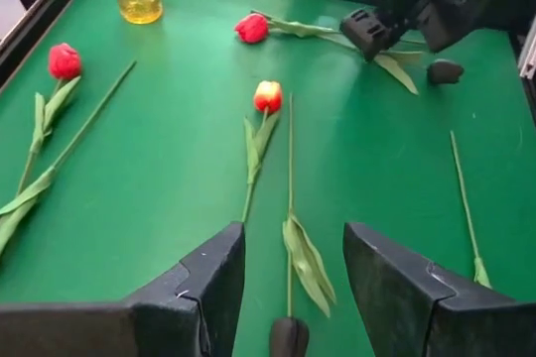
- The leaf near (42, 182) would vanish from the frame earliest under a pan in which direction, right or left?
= right
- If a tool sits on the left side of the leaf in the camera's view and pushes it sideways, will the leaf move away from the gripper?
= no
